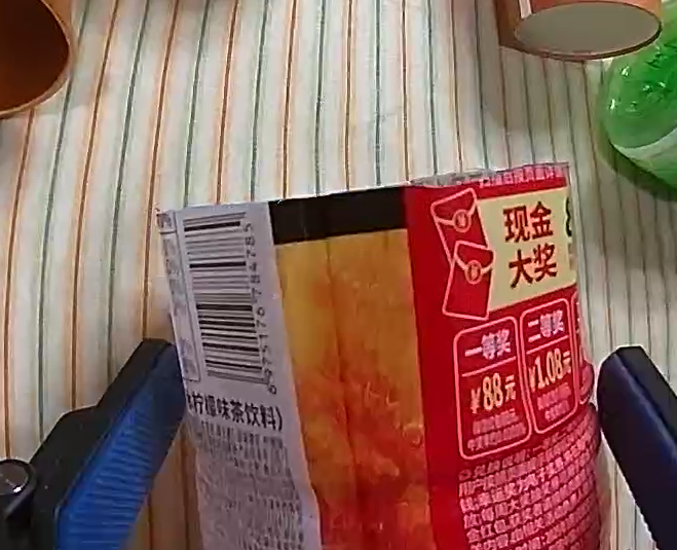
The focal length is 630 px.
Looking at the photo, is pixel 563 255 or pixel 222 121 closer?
pixel 563 255

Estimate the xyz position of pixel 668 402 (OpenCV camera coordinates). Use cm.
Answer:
(5.3, 2.2, 9.1)

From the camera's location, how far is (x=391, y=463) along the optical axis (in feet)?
0.275

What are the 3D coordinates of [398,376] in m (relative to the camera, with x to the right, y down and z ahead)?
(0.008, 0.013, 0.082)

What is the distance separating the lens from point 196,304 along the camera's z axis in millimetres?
95

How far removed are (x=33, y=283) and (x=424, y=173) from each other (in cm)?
11.8

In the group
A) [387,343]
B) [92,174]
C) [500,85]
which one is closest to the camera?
[387,343]

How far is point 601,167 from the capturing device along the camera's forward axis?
0.693 feet

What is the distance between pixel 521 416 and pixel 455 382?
12 millimetres

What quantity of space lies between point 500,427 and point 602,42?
0.164m

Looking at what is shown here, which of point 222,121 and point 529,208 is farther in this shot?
point 222,121

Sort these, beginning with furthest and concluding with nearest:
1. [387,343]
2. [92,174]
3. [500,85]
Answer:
1. [500,85]
2. [92,174]
3. [387,343]

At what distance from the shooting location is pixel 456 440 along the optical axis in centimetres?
8.4

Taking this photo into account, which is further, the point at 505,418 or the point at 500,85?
the point at 500,85

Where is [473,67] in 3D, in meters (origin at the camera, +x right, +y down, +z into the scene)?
(0.045, -0.069, 0.202)

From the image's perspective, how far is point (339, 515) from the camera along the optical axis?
3.40 inches

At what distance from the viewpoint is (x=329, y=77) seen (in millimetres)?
186

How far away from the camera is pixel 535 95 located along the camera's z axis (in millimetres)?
208

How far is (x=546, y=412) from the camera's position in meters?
0.089

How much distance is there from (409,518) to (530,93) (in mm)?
167

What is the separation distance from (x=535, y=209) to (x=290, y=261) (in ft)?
0.116

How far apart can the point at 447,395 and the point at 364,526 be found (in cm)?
2.3

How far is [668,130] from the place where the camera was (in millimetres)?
175
